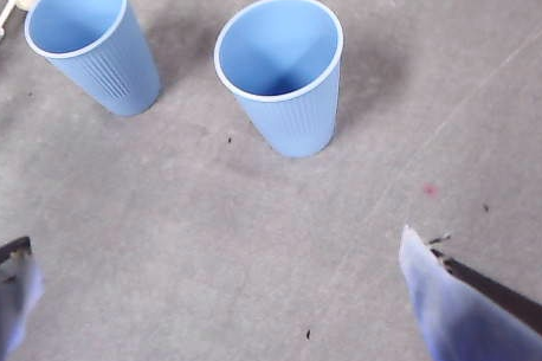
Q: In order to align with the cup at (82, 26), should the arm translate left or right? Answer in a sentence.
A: Relative to the gripper, the cup at (82, 26) is on the left.
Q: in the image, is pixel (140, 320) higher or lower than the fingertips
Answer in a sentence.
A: In the image, pixel (140, 320) appears lower than the fingertips.
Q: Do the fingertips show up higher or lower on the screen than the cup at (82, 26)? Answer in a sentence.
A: In the shot, the fingertips appear lower than the cup at (82, 26).
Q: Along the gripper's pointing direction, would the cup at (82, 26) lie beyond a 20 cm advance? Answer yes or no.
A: Yes.
